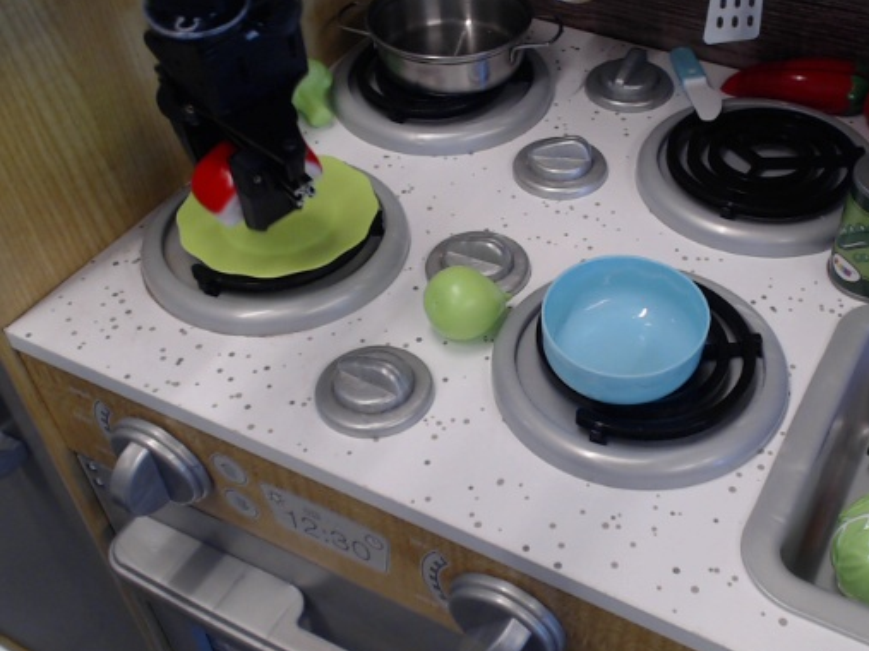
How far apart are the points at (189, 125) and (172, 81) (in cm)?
2.0
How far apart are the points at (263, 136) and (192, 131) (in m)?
0.063
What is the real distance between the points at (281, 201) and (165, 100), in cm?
6.4
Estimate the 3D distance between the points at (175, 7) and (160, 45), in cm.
6.6
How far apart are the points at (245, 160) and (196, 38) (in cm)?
6.0
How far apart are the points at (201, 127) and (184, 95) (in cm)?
1.8
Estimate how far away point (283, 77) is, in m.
0.435
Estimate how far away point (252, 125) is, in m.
0.423
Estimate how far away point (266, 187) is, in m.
0.441
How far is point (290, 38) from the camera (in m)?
0.423
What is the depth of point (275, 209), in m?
0.470
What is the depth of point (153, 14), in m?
0.389
